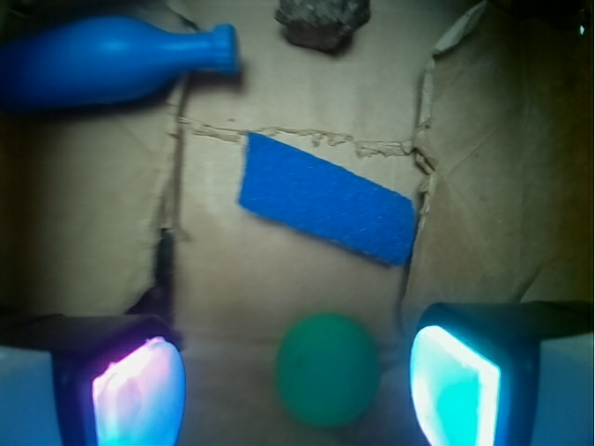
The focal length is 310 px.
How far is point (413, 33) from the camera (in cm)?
12.9
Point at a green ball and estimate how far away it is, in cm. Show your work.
Pixel: (328, 367)
Edge pixels: (328, 313), (328, 426)
Apparent span = 426 - 313 = 113 px
Real span ≈ 4.0 cm
Depth = focal length × real span / apparent span = 310 × 4.0 / 113 = 11.0 cm
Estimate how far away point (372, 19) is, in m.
0.130
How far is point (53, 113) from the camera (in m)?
0.137
